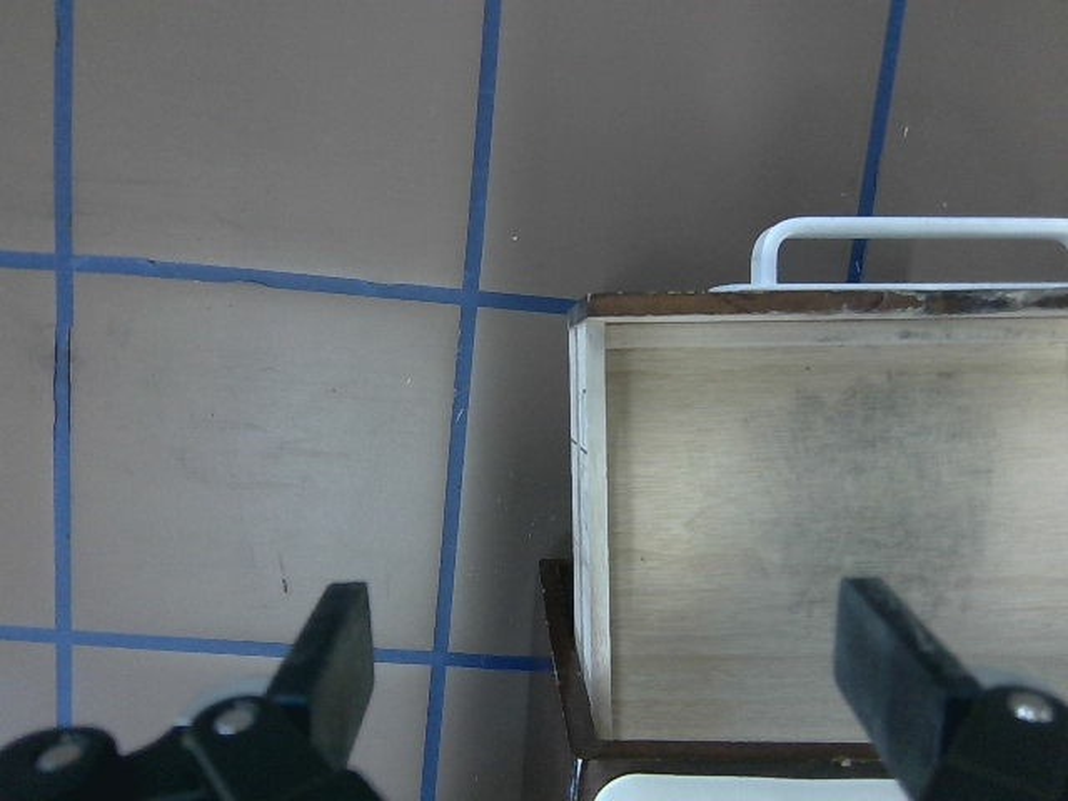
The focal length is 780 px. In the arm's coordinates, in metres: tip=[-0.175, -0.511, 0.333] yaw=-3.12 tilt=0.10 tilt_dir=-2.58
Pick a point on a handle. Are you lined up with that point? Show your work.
Handle: at (803, 226)
Going straight down, the gripper lands at: (531, 379)
Gap right in the picture ~ 0.115 m
Gap up in the picture ~ 0.083 m
Picture right, in the arm's axes = (cos(yaw), sin(yaw)) = (cos(-3.12), sin(-3.12)) = (-1.000, -0.022)
Picture up, in the arm's axes = (-sin(yaw), cos(yaw)) = (0.022, -1.000)
Move = gap right * picture right + gap up * picture up = 0.115 * (-1.000, -0.022) + 0.083 * (0.022, -1.000) = (-0.113, -0.086) m
New position = tip + move = (-0.175, -0.511) + (-0.113, -0.086) = (-0.288, -0.597) m
Distance to move = sqrt((-0.113)**2 + (-0.086)**2) = 0.142 m
Lined up (within 0.02 m)? 0.142 >= 0.02, so no
